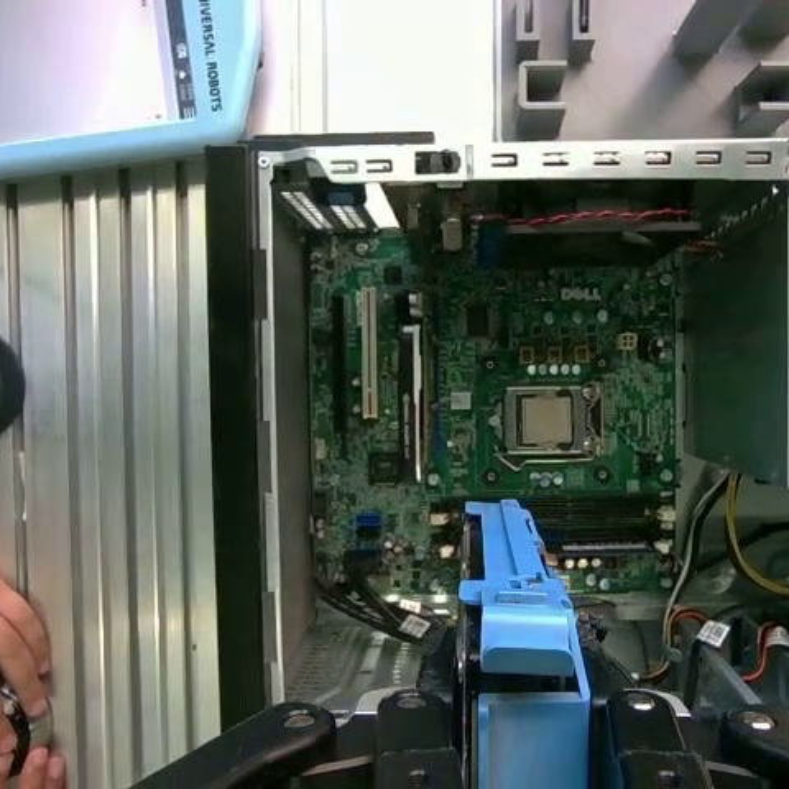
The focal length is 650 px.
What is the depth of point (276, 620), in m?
0.29
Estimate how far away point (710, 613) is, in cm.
44.2
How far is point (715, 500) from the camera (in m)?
0.43
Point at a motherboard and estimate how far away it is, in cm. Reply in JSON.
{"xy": [475, 377], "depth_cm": 43.5}
